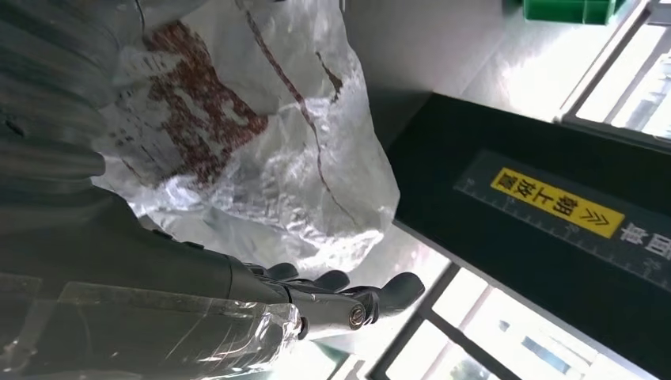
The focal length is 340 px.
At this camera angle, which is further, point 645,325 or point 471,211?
point 471,211

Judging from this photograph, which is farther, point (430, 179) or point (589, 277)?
point (430, 179)

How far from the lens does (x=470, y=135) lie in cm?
31.5

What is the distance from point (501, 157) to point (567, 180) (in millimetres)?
53

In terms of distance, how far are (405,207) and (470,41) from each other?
21.6cm

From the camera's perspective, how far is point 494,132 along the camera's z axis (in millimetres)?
304

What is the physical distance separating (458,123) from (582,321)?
19.1 centimetres

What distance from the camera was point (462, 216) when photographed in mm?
288

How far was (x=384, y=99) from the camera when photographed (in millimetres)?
325

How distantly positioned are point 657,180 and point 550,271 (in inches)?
3.66

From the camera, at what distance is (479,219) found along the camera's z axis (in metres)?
0.279

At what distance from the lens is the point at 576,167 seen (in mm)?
258

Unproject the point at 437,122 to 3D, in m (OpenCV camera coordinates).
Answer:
(0.103, -0.072, 0.343)

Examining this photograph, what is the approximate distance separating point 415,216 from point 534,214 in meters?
0.095

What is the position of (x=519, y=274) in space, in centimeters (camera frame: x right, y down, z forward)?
(13.6, 5.9, 24.9)

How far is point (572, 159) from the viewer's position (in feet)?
0.858

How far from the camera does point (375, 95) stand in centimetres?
31.6

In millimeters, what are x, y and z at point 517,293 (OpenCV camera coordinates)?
(133, 72, 245)

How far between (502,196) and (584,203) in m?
0.055

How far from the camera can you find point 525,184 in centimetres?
27.2
